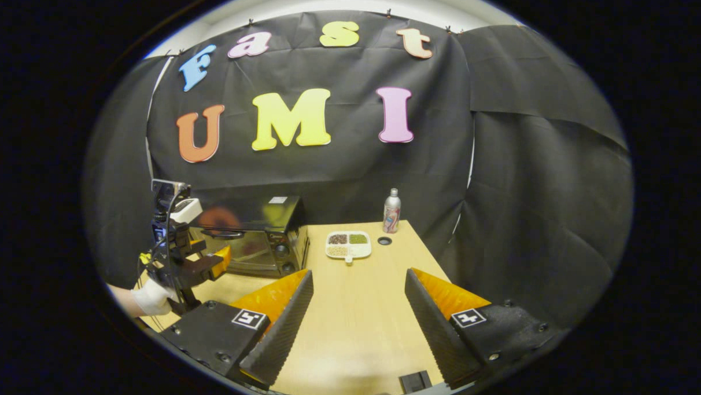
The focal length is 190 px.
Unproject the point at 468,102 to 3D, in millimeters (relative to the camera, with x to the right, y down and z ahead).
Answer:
(596, -557, 679)

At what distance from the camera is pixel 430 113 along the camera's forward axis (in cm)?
71.5

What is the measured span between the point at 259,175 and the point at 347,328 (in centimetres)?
72.4

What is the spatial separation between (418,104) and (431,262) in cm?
73.6

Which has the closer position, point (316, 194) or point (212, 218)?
point (212, 218)

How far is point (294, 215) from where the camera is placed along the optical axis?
0.49m

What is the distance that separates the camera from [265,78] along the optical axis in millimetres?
598

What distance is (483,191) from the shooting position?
0.71 m

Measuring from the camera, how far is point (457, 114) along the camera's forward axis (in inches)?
28.00

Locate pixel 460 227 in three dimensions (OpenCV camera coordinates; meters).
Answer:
(0.612, 0.190, 0.882)

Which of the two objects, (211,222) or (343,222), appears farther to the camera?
(343,222)

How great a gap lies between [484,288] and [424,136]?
35.33 inches

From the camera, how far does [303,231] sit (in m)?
0.58

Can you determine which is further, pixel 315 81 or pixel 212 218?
pixel 315 81

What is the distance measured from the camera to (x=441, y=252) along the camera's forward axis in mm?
971

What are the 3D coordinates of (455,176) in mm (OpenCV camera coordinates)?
(528, -120, 818)

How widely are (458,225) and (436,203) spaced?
227 mm

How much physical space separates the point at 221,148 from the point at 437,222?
3.782 feet

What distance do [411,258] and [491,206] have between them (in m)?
0.49

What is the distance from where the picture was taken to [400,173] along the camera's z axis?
79.7cm

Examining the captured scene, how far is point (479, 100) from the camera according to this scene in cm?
61.2
